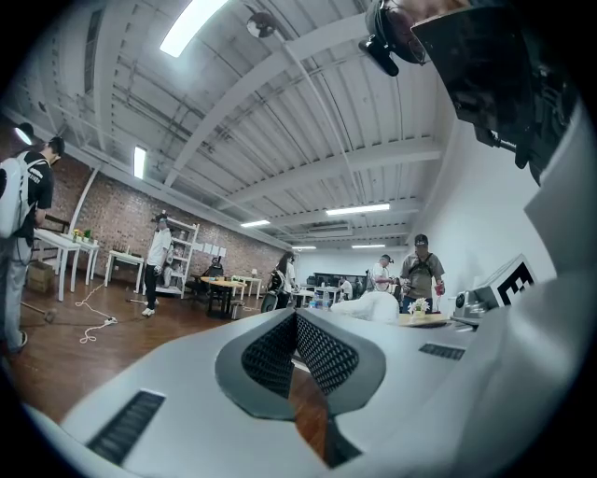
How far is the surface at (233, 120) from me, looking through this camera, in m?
1.628 m

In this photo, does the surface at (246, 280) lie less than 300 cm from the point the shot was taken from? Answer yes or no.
no

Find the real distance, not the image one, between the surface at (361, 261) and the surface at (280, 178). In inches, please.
173.3 in

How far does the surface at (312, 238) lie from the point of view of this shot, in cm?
551.6 cm

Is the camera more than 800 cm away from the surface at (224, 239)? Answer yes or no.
no

